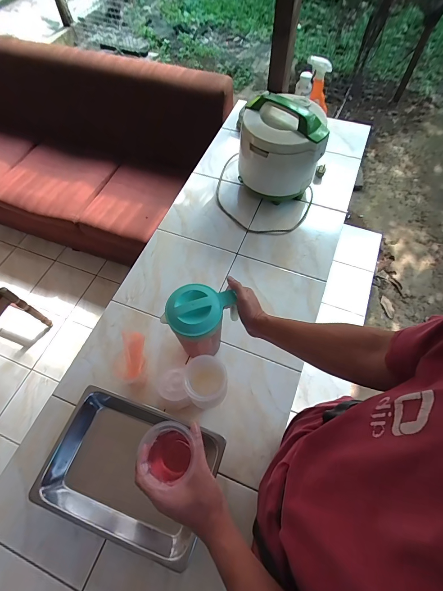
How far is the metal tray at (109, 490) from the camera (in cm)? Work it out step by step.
Edge pixels: (41, 471), (195, 544)
Physical size ≈ 38.5 cm
Size in the image = √((195 − 41)² + (544 − 471)²) = 170 px
Focal length ≈ 300 px
Depth = focal length × physical size ÷ size in the image = 300 × 38.5 ÷ 170 = 67.9 cm
